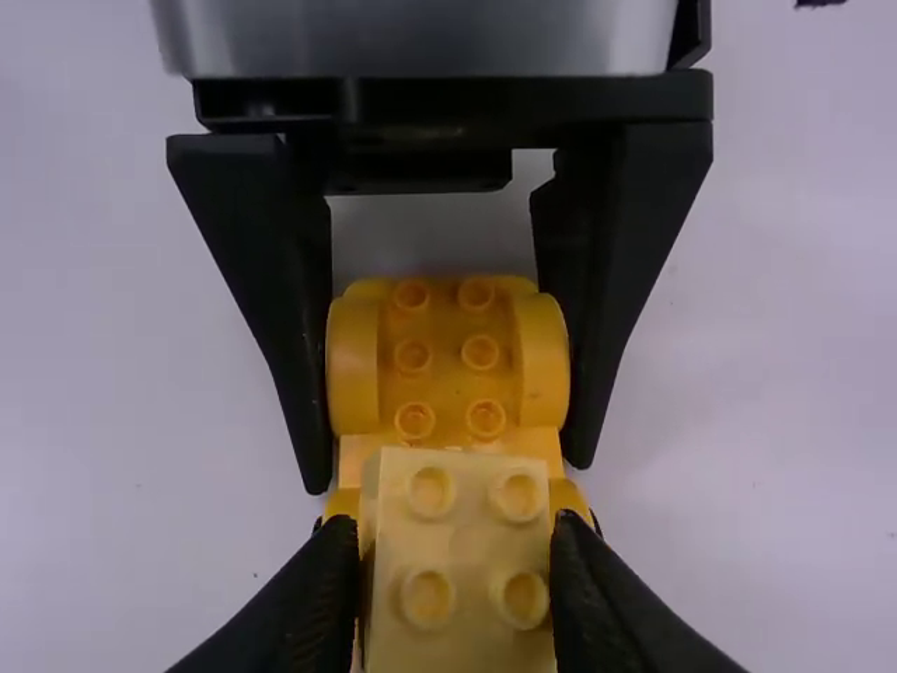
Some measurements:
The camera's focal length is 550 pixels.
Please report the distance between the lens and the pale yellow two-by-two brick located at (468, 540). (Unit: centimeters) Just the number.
9.0

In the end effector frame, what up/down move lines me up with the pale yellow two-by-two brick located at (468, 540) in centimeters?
up 0.5

